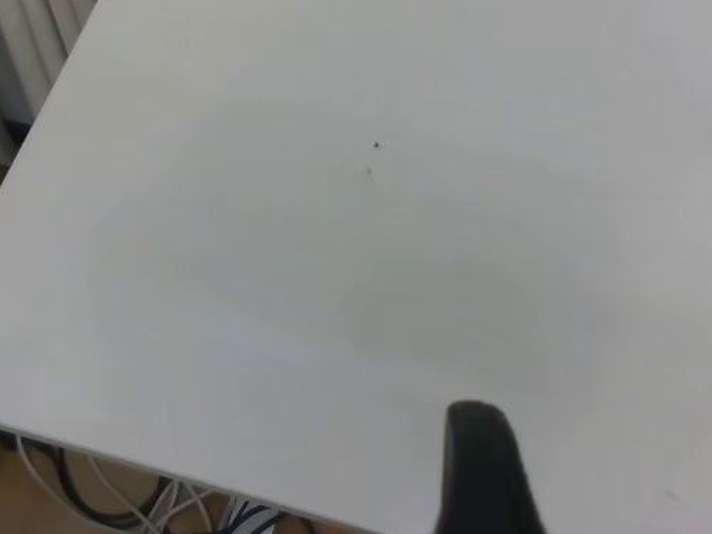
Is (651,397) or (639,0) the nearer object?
(651,397)

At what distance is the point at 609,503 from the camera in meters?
0.473

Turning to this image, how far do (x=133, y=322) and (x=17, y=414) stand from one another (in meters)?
0.081

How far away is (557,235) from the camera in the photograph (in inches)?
21.46

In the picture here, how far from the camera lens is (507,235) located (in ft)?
1.788

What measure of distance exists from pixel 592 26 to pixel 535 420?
0.290 metres

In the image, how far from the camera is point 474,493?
0.102 meters

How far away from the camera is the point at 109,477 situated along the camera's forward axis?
58.03 inches

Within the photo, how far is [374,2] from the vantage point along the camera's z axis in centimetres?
62.9

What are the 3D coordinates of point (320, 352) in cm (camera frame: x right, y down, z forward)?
(-2.1, 5.0, 51.0)

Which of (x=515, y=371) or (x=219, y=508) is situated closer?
(x=515, y=371)

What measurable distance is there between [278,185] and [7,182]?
17.4cm

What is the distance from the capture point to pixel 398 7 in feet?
2.053

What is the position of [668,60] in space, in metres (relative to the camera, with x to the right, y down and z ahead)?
(0.211, -0.140, 0.605)

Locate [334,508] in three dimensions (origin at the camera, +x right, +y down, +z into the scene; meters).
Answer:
(-0.012, 0.130, 0.470)

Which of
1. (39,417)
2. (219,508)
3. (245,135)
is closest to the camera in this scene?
(39,417)

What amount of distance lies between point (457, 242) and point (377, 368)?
9.7 cm

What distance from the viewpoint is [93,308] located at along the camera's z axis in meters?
0.522

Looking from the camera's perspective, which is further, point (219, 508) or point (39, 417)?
point (219, 508)

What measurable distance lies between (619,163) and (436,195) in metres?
0.119

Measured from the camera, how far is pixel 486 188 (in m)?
0.560

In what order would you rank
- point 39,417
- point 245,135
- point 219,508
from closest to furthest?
point 39,417
point 245,135
point 219,508

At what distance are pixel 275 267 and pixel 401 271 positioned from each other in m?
0.077
